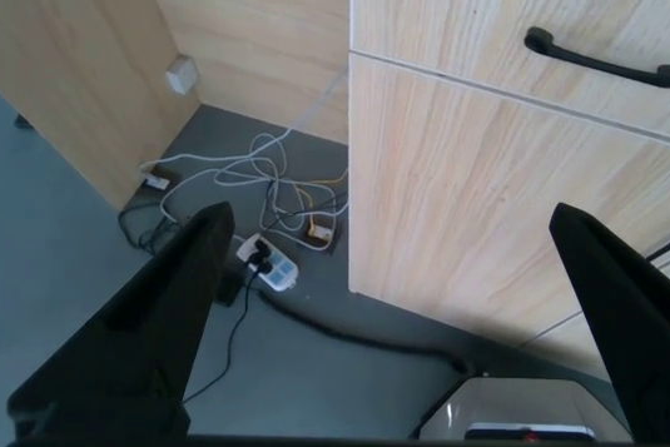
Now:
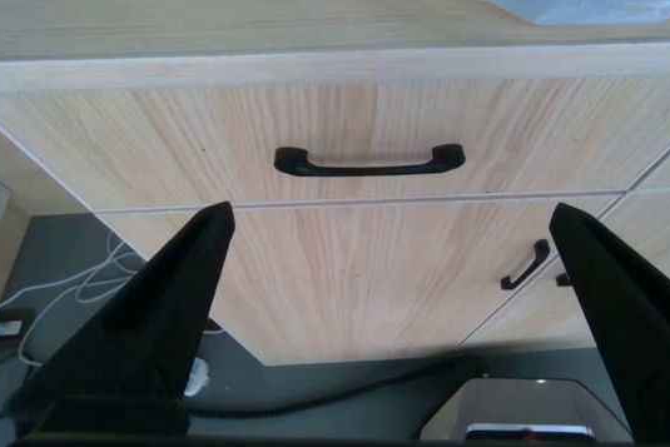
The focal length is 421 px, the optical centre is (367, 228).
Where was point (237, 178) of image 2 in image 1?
[480, 48]
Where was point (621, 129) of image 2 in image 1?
out of view
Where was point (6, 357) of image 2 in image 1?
[151, 203]
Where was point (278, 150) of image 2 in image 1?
[531, 29]
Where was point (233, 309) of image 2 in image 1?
[373, 203]
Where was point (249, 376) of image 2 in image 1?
[331, 294]
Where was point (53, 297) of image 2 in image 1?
[197, 171]
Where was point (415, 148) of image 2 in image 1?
[645, 60]
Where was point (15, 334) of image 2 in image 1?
[162, 189]
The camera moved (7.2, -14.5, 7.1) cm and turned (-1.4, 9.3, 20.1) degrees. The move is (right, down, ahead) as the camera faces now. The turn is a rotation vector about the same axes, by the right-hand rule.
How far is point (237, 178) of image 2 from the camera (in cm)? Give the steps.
Same point in image 1: (480, 48)
Lens distortion: small
Without the rotation = (480, 48) rotated by (1.4, -9.3, -20.1) degrees = (342, 23)
Shift in y = 23 − 178 = -155 px
Pixels from centre = 23 − 228 = -205 px
Depth = (focal length × move down − pixels from centre × move ahead) ÷ shift = (421 × (-14.5) − (-205) × 7.1) ÷ (-155) = (-6104.5 − (-1455.5)) ÷ (-155) = -4649 ÷ (-155) = 30.0 cm
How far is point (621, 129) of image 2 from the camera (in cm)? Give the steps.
Same point in image 1: out of view, so can't triangulate
Depth ≈ 28.5 cm
